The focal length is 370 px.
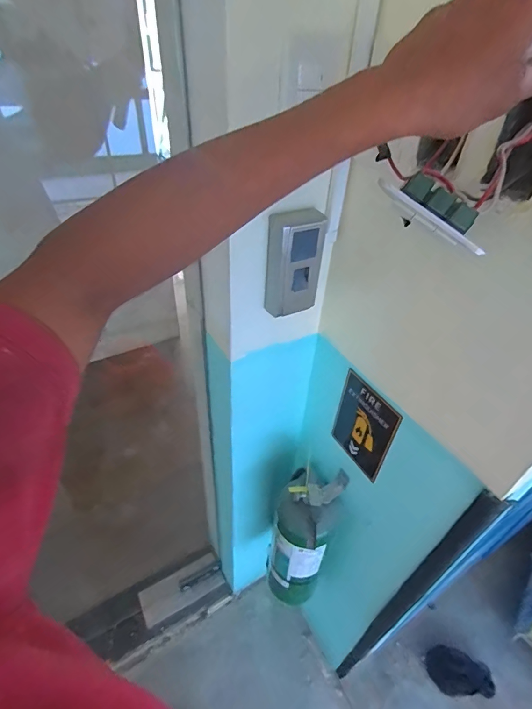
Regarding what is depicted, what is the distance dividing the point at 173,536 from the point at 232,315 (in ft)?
4.378

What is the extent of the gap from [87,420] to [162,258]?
5.829 ft

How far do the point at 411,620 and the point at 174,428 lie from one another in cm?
121.7

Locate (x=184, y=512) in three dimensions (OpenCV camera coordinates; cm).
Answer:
(-35.4, 68.7, 160.8)

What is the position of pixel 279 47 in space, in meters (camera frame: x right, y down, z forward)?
(0.014, -0.321, 0.387)

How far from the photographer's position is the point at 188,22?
42.4 cm

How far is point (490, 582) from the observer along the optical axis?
1.399 metres

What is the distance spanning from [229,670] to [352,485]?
70.8 cm

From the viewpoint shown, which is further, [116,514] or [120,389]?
[120,389]

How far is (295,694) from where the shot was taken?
1114 mm

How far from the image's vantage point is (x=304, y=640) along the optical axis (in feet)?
3.880

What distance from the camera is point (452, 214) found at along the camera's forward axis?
327 millimetres

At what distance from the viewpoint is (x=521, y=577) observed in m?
1.312

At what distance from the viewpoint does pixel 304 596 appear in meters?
0.959

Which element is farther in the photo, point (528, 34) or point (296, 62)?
point (296, 62)

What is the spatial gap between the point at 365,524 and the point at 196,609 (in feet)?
2.146

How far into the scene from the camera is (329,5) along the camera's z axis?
1.273 feet

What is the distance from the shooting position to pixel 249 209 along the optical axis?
0.829 ft

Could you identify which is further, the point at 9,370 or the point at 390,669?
the point at 390,669

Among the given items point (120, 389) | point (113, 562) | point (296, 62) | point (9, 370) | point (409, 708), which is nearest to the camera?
point (9, 370)

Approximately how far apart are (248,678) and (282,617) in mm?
190

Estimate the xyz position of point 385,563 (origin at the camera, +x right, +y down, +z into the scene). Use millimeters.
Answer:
(355, 618, 1097)

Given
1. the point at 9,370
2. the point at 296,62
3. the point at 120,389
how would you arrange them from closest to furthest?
1. the point at 9,370
2. the point at 296,62
3. the point at 120,389
